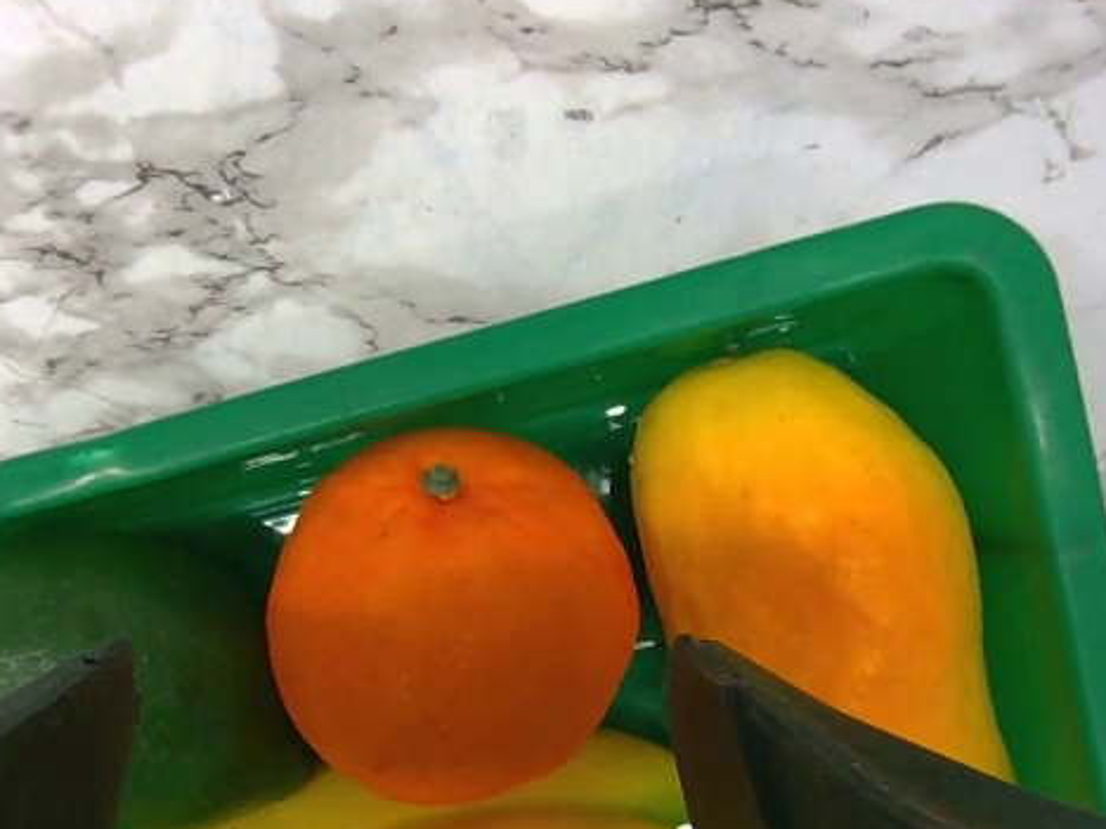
Q: If a pointer landed on the yellow-orange mango-shaped fruit at (x=804, y=530) when it was meant for the round orange at (x=452, y=605), which direction would correct it, left or right?
A: left
Q: If the round orange at (x=452, y=605) rolls and bumps the yellow-orange mango-shaped fruit at (x=804, y=530), does the yellow-orange mango-shaped fruit at (x=804, y=530) get pushed left or right as the camera sees it?
A: right
